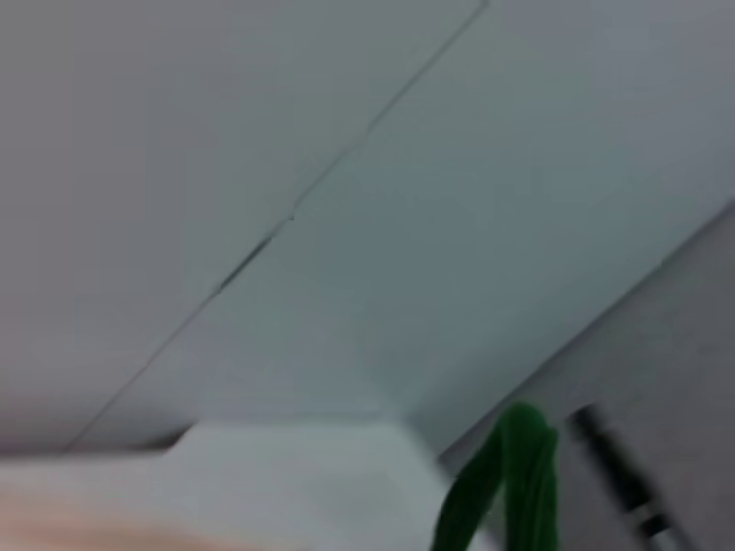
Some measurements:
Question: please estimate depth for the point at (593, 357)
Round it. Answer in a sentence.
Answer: The point at (593, 357) appears at a camera distance of 104 cm.

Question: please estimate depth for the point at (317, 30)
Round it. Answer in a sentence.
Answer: The point at (317, 30) appears at a camera distance of 37 cm.

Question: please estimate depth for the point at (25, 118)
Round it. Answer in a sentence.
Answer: The point at (25, 118) appears at a camera distance of 32 cm.

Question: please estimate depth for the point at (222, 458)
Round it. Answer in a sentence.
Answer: The point at (222, 458) appears at a camera distance of 60 cm.

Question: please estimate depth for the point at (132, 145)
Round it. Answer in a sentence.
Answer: The point at (132, 145) appears at a camera distance of 36 cm.

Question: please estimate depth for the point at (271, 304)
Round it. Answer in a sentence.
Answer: The point at (271, 304) appears at a camera distance of 53 cm.

